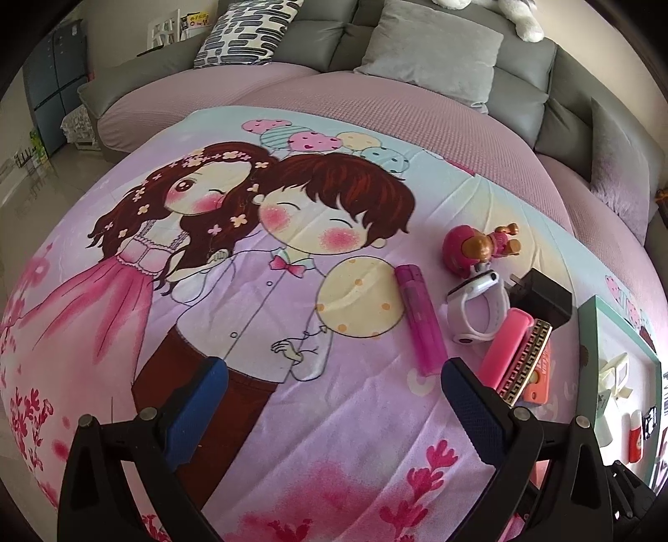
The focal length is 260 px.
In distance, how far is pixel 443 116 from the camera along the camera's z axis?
0.41 meters

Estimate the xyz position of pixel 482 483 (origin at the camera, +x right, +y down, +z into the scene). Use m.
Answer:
(0.098, 0.129, 0.109)

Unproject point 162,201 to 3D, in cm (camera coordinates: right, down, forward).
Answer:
(-16.3, -8.3, 19.7)

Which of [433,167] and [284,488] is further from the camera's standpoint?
[433,167]

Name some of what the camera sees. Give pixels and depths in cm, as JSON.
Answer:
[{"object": "harmonica", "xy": [527, 361], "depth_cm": 12.6}, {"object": "cartoon sheet", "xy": [251, 292], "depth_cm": 16.5}]

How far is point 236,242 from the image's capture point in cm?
18.4

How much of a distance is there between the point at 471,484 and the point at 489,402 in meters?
0.10

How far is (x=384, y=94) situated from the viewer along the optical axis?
43.6 cm

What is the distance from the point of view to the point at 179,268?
0.546 feet

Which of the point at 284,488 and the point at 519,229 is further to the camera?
the point at 519,229

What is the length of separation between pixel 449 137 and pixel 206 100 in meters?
0.54

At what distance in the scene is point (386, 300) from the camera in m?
0.17

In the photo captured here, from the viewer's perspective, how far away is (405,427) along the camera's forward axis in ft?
0.43

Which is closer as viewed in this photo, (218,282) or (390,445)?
(390,445)

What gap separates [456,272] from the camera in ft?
0.60

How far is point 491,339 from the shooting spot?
150 millimetres

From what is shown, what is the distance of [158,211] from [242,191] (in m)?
0.09

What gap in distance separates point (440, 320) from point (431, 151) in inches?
10.39
